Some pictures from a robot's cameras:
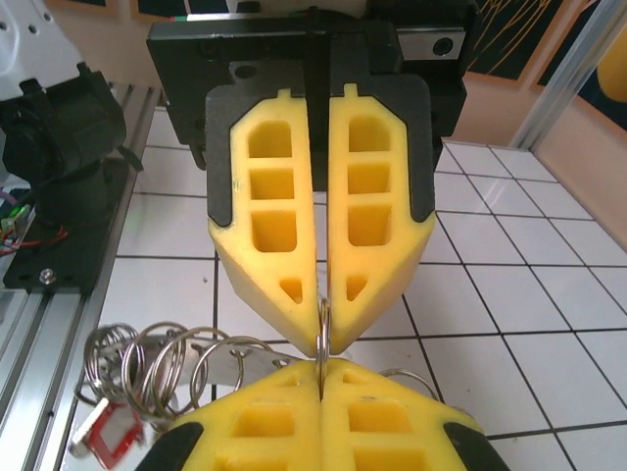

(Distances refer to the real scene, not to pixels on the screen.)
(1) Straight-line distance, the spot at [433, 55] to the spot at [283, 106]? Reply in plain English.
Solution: The spot at [283, 106] lies at a distance from the spot at [433, 55] of about 56 mm.
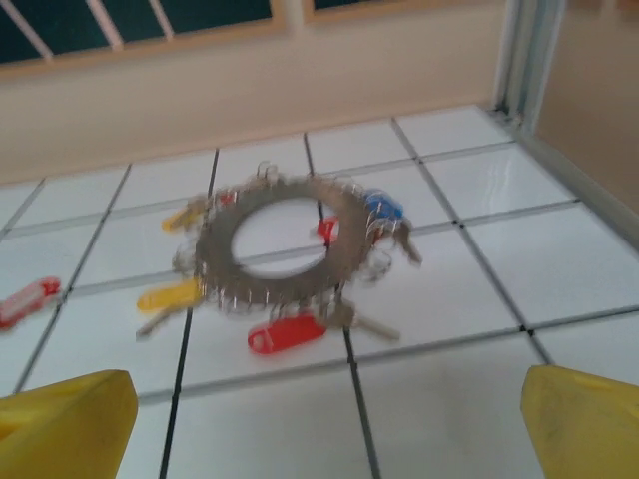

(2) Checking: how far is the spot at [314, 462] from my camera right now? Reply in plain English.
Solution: Seen from the camera, the spot at [314, 462] lies at a depth of 182 mm.
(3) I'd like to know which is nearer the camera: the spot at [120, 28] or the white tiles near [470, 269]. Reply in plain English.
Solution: When the spot at [120, 28] and the white tiles near [470, 269] are compared by distance to the camera, the closer is the white tiles near [470, 269].
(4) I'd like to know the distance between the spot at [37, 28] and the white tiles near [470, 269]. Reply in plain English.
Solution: The segment joining the spot at [37, 28] and the white tiles near [470, 269] has a length of 463 mm.
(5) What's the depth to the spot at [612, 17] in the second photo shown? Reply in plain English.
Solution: The spot at [612, 17] in the second photo shown appears at a camera distance of 337 mm.
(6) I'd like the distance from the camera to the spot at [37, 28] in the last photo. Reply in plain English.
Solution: As far as I can tell, the spot at [37, 28] in the last photo is 388 mm from the camera.
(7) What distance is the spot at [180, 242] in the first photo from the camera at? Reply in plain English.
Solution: Along the camera's viewing axis, the spot at [180, 242] in the first photo is 413 mm out.
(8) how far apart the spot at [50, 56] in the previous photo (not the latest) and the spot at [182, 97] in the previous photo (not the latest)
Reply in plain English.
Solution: The distance from the spot at [50, 56] in the previous photo (not the latest) to the spot at [182, 97] in the previous photo (not the latest) is 252 mm.
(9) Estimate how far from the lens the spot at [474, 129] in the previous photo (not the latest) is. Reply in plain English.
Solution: Along the camera's viewing axis, the spot at [474, 129] in the previous photo (not the latest) is 778 mm out.
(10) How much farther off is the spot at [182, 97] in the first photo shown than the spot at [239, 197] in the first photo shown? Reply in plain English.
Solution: Measured from the camera, the spot at [182, 97] in the first photo shown sits behind the spot at [239, 197] in the first photo shown by 29 mm.
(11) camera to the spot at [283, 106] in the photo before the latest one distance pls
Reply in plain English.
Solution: In camera coordinates, the spot at [283, 106] in the photo before the latest one has a depth of 100 mm.
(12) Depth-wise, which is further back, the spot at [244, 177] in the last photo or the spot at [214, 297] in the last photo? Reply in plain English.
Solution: Of the two, the spot at [244, 177] in the last photo and the spot at [214, 297] in the last photo, the farther is the spot at [244, 177] in the last photo.
